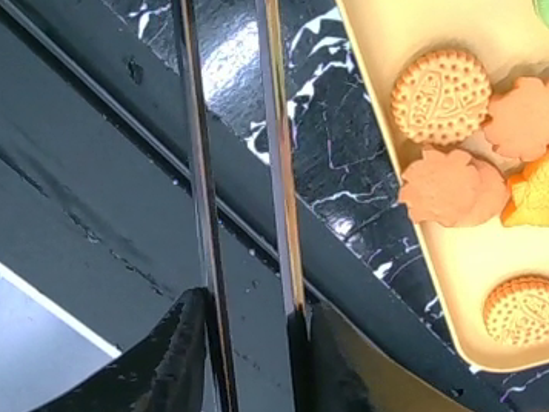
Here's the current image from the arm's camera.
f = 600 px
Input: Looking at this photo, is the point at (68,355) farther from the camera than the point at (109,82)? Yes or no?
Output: yes
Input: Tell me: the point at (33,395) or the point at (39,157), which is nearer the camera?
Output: The point at (39,157), by the look of it.
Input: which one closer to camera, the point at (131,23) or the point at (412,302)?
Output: Looks like the point at (131,23).
